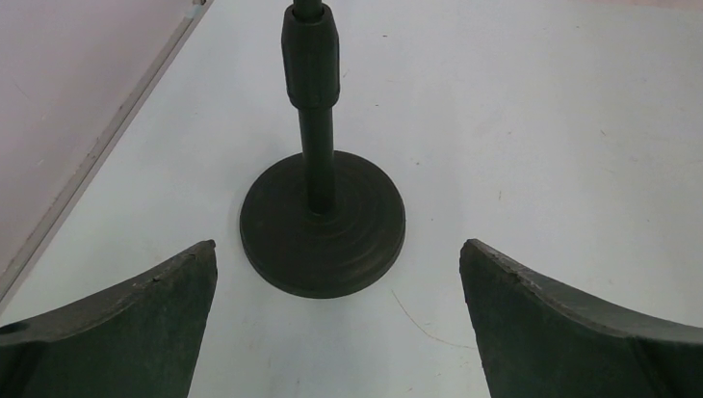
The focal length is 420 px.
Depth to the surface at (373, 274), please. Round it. It's roughly 25 centimeters from the lens.
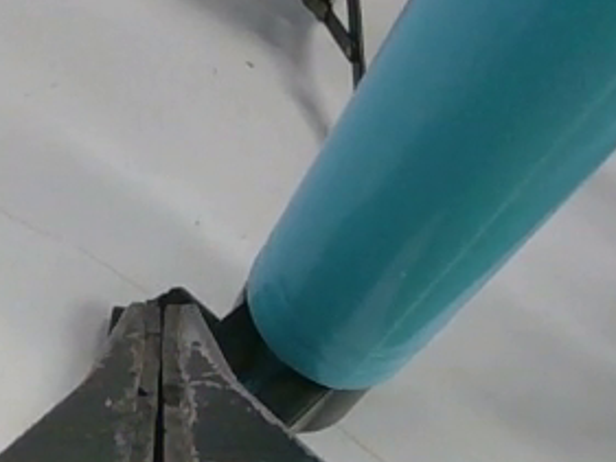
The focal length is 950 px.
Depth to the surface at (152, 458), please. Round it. It's roughly 9 centimeters from the lens.
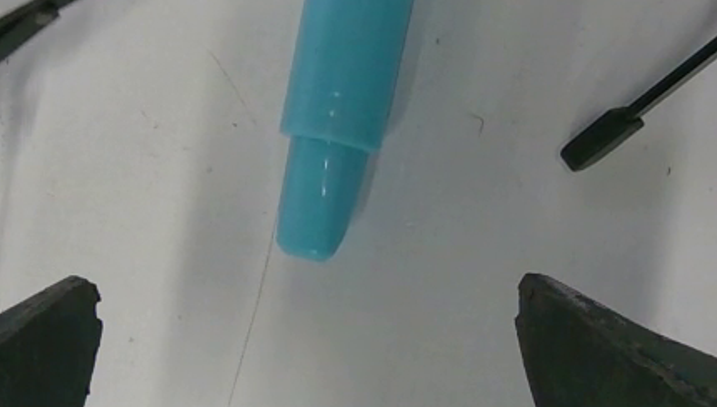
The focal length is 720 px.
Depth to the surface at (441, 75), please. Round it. It's roughly 23 centimeters from the lens.
